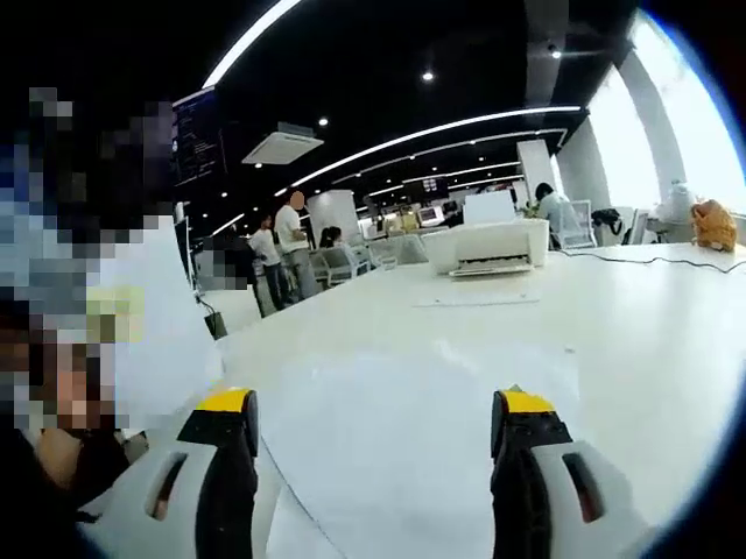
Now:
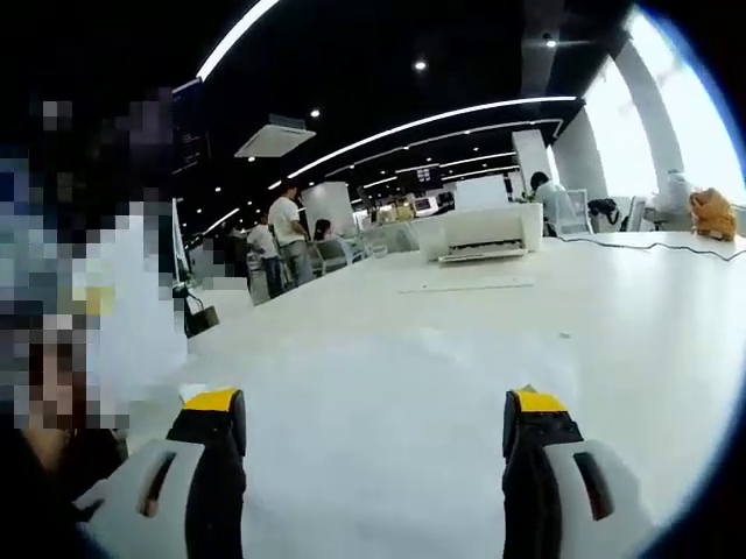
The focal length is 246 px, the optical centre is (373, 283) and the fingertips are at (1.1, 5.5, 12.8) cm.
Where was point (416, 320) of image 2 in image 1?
[426, 334]
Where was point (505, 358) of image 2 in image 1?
[514, 372]
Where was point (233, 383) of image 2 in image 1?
[247, 386]
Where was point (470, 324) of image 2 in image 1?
[481, 340]
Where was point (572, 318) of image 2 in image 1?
[577, 333]
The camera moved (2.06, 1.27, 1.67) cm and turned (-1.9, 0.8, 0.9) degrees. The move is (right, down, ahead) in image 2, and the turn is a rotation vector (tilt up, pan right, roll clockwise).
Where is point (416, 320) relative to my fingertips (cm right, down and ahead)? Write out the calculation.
In image 1: (426, 334)
Lens distortion: small
With the camera's turn undone = (426, 334) rotated by (1.9, -0.8, -0.9) degrees = (423, 325)
Parallax in x = 423 - 416 = 7 px, too small to triangulate
Estimated depth ≈ 36.3 cm
Right of the camera ≈ 6.5 cm
Down from the camera ≈ 5.6 cm
Offset = (right, down, depth) - fingertips = (6.5, 5.6, 36.3) - (1.1, 5.5, 12.8) = (5.4, 0.1, 23.5) cm
Is that point where the fingertips would close? no
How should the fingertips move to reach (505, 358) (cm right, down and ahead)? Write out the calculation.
In image 1: (514, 372)
Lens distortion: too large to triangulate
Estimated depth ≈ 21.4 cm
Right of the camera ≈ 13.2 cm
Down from the camera ≈ 7.5 cm
Offset = (right, down, depth) - fingertips = (13.2, 7.5, 21.4) - (1.1, 5.5, 12.8) = (12.1, 2.0, 8.6) cm
Is that point where the fingertips would close? no
